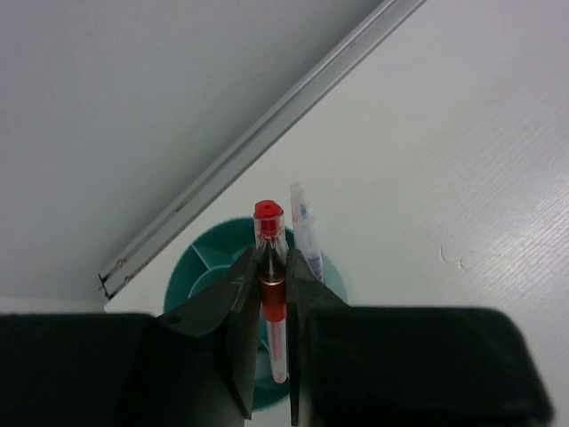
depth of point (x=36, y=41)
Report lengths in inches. 10.8 inches
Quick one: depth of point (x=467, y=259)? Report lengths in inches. 12.0 inches
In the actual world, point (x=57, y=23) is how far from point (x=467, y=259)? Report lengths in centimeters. 39.4 centimeters
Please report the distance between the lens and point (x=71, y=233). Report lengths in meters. 0.430 meters
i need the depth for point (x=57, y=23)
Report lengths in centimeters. 27.4 centimeters
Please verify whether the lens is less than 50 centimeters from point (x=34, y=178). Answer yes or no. yes
